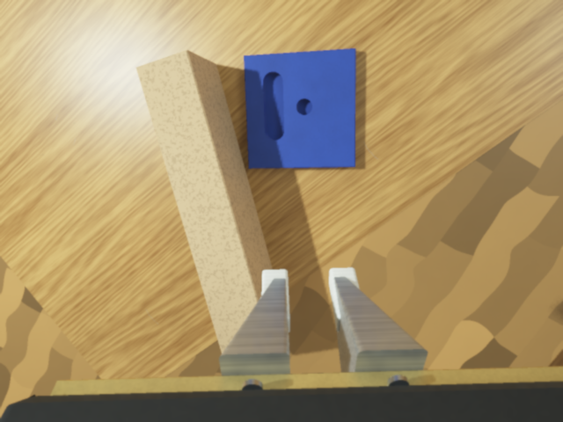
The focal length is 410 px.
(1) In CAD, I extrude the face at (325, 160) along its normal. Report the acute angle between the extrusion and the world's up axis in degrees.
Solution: 0
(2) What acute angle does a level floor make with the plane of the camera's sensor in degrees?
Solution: 15
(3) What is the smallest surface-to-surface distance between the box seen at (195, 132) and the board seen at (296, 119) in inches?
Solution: 0.2
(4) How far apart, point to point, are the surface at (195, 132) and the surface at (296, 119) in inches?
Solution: 2.8
